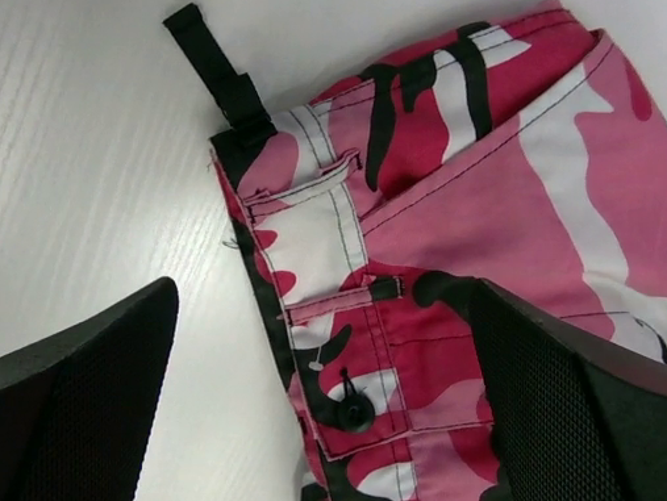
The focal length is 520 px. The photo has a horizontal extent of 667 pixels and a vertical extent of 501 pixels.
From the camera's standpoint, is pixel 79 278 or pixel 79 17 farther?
pixel 79 278

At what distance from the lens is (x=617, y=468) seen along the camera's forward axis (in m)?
0.075

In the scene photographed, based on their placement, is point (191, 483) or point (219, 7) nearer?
point (219, 7)

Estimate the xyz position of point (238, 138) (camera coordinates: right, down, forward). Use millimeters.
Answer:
(-40, -47, 217)

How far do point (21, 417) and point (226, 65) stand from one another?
17.6 centimetres

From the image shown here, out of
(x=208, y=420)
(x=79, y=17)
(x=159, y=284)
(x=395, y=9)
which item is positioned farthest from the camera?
(x=208, y=420)

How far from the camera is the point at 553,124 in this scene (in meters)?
0.229

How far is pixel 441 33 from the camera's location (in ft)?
0.770

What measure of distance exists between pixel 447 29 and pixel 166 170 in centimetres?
14.4

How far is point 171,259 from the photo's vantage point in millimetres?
247

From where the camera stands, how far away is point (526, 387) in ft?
0.356

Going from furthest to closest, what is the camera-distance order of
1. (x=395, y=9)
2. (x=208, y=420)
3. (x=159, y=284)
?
(x=208, y=420) > (x=395, y=9) > (x=159, y=284)

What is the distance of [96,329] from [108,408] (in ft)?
0.052

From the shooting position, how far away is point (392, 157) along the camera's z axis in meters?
0.228

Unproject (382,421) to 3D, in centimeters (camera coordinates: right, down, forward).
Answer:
(2.4, 8.5, 26.0)

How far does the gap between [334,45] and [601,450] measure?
0.194 m

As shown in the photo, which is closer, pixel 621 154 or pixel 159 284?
pixel 159 284

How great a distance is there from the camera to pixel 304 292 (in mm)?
251

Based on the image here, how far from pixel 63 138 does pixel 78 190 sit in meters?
0.023

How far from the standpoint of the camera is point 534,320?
11.1 centimetres

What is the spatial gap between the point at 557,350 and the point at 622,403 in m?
0.021

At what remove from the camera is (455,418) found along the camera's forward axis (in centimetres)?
26.1

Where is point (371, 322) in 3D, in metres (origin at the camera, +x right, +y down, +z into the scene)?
(0.018, 0.035, 0.253)
